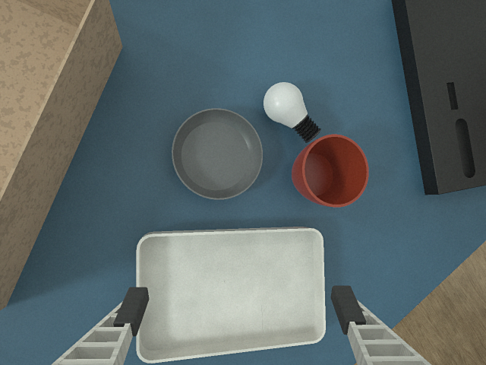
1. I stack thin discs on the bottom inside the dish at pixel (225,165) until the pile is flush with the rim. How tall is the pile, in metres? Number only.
0.014
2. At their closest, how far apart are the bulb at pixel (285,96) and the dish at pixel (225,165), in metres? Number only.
0.017
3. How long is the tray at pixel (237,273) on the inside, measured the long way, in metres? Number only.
0.138
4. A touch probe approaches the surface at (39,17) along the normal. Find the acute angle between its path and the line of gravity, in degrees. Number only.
0
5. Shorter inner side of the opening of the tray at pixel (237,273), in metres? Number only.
0.085
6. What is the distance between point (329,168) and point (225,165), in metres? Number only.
0.090
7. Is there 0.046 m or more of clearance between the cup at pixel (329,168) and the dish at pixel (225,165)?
No.
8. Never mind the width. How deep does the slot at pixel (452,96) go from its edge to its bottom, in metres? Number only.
0.004
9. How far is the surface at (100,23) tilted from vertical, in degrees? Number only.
0
